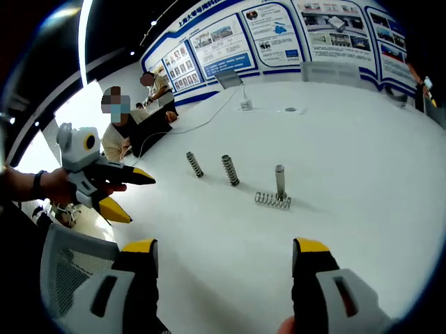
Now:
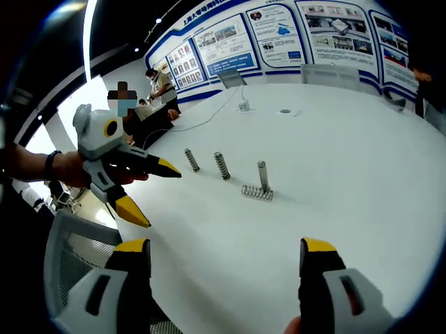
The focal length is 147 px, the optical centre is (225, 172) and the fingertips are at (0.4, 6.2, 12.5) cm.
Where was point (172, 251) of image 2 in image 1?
[178, 259]
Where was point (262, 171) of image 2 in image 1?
[279, 176]
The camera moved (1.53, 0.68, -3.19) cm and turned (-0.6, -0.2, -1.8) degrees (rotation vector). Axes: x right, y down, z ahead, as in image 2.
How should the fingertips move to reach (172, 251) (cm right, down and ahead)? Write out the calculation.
Same point in image 1: (178, 259)
Lens distortion: too large to triangulate
Estimated depth ≈ 19.2 cm
Right of the camera ≈ -8.2 cm
Down from the camera ≈ 12.2 cm
From the fingertips = (right, down, depth) - fingertips = (-8.2, 12.2, 19.2) - (0.4, 6.2, 12.5) = (-8.6, 6.0, 6.7) cm
Would closing now pinch that exact spot? no
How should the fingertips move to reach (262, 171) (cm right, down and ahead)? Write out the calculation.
Same point in image 1: (279, 176)
Lens distortion: too large to triangulate
Estimated depth ≈ 20.3 cm
Right of the camera = (x - centre x) * depth / focal length = (262 - 225) * 20.3 / 147 = 5.1 cm
Down from the camera = (y - centre y) * depth / focal length = (171 - 172) * 20.3 / 147 = -0.1 cm
From the fingertips = (right, down, depth) - fingertips = (5.1, -0.1, 20.3) - (0.4, 6.2, 12.5) = (4.7, -6.3, 7.8) cm
Would closing now pinch that exact spot? no
